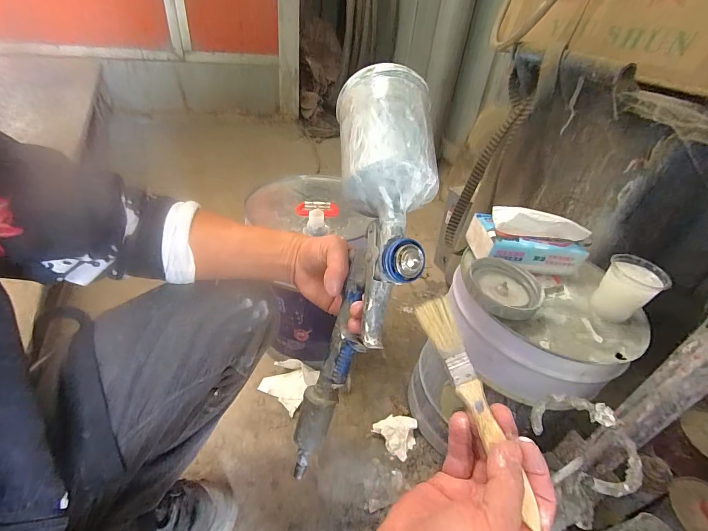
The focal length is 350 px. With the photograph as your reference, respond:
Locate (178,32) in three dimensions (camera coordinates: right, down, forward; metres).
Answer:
(-0.792, -1.051, 1.595)

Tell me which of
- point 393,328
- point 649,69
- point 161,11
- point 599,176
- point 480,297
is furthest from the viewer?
point 161,11

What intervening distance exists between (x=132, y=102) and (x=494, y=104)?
1550mm

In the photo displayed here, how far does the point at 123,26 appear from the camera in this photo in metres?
1.604

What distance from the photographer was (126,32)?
5.312 feet

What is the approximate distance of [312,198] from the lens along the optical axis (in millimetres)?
695

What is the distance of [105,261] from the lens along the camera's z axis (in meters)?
0.332

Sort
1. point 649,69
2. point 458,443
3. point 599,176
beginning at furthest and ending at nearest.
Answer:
point 599,176 > point 649,69 > point 458,443

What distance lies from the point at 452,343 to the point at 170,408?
0.300 m

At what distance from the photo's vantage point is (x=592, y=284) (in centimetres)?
54.8

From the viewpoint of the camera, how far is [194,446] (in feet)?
1.458

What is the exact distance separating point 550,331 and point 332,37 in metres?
1.877

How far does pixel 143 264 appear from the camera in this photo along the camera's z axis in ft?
1.223

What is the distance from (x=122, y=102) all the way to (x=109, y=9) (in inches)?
15.88

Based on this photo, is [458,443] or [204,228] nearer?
[458,443]

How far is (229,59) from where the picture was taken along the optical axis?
1.675 m

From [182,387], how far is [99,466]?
9.5 centimetres

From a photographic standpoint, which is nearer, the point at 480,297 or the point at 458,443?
the point at 458,443

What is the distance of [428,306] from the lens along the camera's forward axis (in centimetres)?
28.2

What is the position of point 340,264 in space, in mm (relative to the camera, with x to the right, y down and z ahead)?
(-13, -1, 344)

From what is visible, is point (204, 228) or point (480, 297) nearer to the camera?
point (204, 228)

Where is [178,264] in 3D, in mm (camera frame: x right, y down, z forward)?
(-181, -1, 363)

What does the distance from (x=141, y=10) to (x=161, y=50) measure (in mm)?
172
